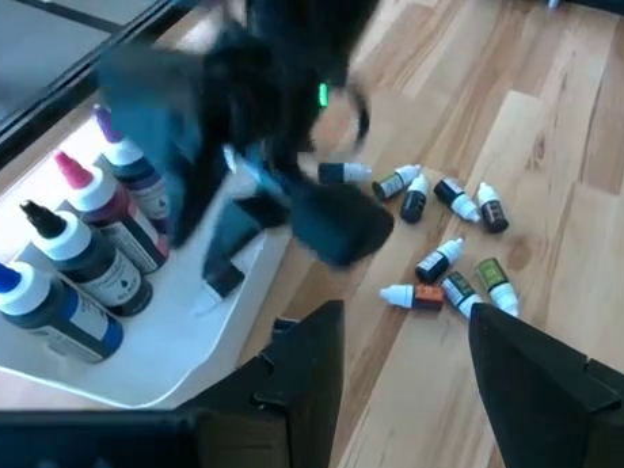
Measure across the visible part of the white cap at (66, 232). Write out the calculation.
Real span ≈ 2.7 cm
Edge pixels: (46, 254), (79, 220)
Apparent span = √((79 - 46)² + (254 - 220)²) = 47 px
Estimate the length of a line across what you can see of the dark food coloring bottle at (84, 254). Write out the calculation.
Real span ≈ 3.1 cm
Edge pixels: (67, 276), (100, 236)
Apparent span = √((100 - 67)² + (276 - 236)²) = 52 px
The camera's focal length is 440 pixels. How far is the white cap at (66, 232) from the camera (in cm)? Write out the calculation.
Depth = focal length × real span / apparent span = 440 × 2.7 / 47 = 25.3 cm
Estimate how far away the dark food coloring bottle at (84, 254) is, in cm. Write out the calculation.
Depth = focal length × real span / apparent span = 440 × 3.1 / 52 = 26.2 cm
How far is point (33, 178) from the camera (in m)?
0.41
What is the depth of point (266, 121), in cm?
20.9
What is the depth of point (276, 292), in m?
0.35
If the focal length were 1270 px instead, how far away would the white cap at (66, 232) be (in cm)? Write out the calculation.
Depth = focal length × real span / apparent span = 1270 × 2.7 / 47 = 73.0 cm
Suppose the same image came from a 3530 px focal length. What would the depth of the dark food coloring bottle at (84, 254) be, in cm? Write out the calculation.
Depth = focal length × real span / apparent span = 3530 × 3.1 / 52 = 210.4 cm
